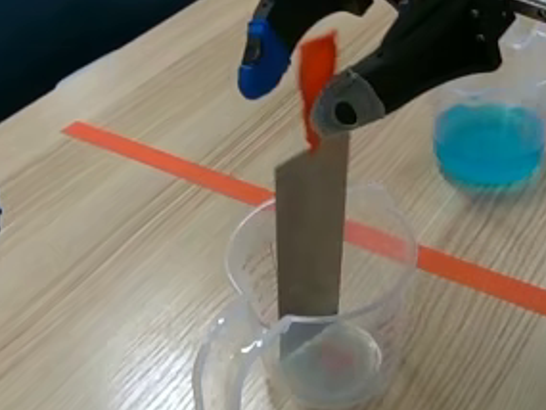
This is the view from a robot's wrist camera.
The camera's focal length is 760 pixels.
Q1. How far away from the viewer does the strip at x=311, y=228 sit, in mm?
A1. Close to 343 millimetres.

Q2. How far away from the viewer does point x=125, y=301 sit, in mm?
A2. Close to 475 millimetres.

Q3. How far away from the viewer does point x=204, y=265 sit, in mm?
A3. Close to 495 millimetres.

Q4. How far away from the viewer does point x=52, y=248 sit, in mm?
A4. Close to 522 millimetres.

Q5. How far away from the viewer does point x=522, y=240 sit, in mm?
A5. Close to 487 millimetres.

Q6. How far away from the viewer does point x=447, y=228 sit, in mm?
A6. Close to 503 millimetres.

